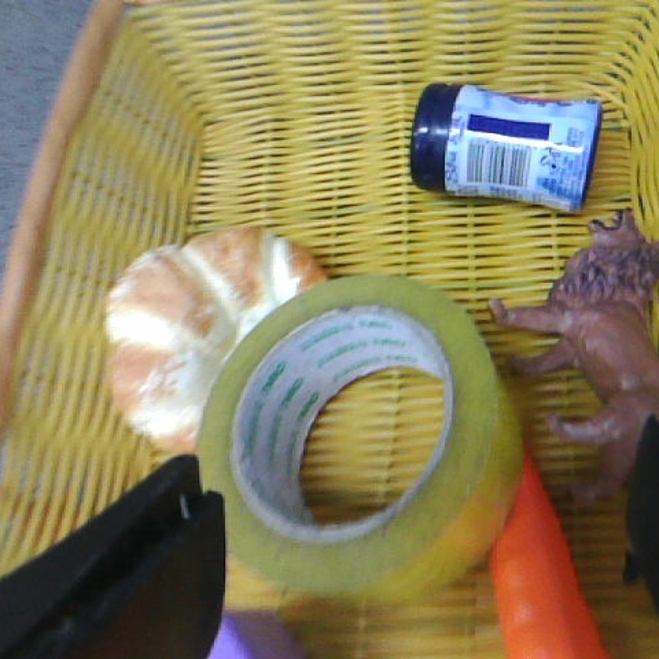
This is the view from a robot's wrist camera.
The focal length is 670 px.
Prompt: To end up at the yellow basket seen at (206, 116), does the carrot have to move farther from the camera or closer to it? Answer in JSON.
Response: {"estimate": "farther"}

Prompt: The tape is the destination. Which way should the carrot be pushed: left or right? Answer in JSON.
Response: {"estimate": "left"}

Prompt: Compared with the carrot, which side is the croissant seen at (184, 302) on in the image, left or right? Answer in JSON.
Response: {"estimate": "left"}

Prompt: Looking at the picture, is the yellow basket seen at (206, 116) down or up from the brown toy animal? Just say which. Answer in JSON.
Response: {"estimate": "up"}

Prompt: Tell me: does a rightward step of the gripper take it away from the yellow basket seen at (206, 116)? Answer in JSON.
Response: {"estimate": true}

